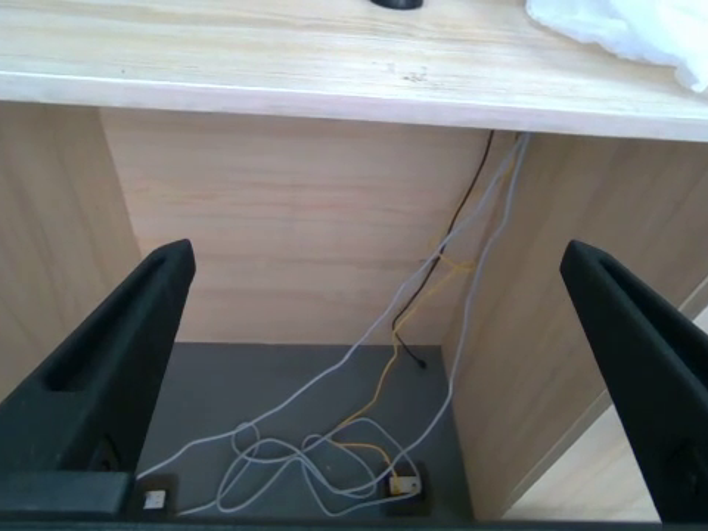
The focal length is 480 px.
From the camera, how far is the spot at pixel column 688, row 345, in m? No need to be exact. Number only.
0.10
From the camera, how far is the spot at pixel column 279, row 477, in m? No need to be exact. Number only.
1.08
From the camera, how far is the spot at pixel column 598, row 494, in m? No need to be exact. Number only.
0.87
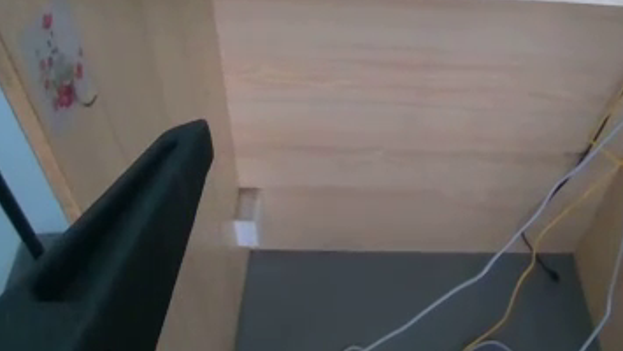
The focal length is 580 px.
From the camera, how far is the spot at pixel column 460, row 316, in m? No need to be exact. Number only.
1.19
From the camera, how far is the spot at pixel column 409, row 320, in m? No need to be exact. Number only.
1.19
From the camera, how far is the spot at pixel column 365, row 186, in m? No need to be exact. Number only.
1.14
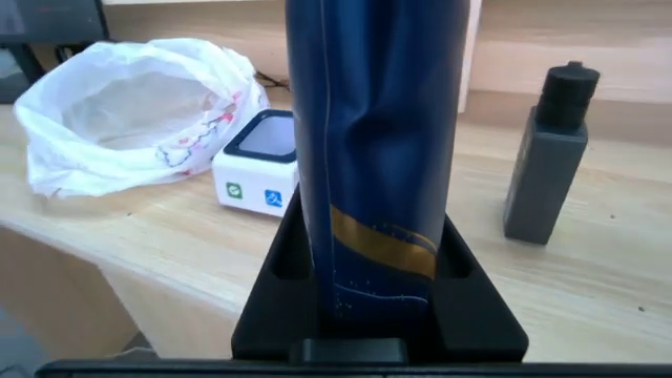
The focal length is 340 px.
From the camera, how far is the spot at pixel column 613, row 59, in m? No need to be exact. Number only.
0.48
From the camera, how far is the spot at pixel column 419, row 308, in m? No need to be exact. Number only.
0.07
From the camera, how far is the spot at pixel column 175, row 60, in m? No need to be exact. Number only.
0.55
